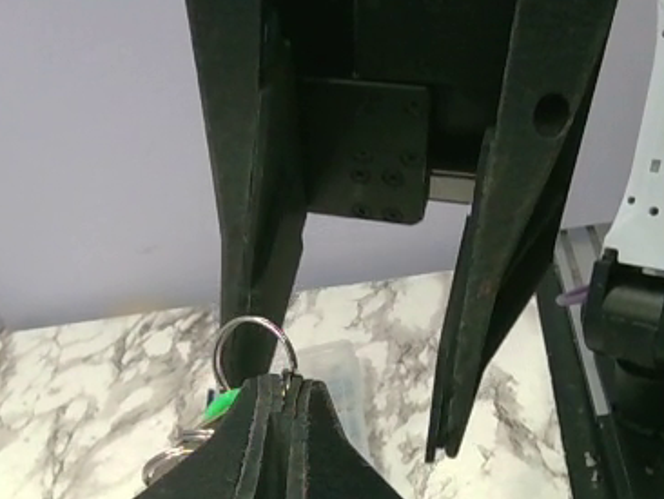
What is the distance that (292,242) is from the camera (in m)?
0.207

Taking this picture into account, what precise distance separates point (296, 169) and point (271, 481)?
113mm

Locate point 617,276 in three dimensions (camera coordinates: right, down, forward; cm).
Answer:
(19.3, 1.9, 48.3)

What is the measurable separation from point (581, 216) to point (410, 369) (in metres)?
0.291

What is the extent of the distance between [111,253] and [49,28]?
0.278m

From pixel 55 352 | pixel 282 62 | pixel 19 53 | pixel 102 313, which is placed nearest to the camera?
pixel 282 62

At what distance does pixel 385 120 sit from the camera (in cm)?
19.8

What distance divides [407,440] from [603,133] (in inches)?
15.82

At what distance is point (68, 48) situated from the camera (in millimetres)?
787

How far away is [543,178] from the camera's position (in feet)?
0.528

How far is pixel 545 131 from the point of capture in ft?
0.522

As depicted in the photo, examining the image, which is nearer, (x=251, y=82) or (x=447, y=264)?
(x=251, y=82)

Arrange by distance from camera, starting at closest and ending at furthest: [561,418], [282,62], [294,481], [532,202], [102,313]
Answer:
1. [294,481]
2. [532,202]
3. [282,62]
4. [561,418]
5. [102,313]

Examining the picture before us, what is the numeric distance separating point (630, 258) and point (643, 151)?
0.071 m

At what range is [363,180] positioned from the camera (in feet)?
0.701

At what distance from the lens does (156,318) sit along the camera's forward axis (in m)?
0.895

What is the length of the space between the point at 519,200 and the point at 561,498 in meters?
0.425

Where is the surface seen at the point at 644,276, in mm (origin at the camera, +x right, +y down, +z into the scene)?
(207, 18, 472)

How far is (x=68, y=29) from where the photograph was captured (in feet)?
2.547

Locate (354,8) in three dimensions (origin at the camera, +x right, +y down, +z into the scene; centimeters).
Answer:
(0.5, -5.9, 18.0)

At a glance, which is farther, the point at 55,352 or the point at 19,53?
the point at 55,352

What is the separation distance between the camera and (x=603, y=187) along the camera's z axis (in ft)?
2.627
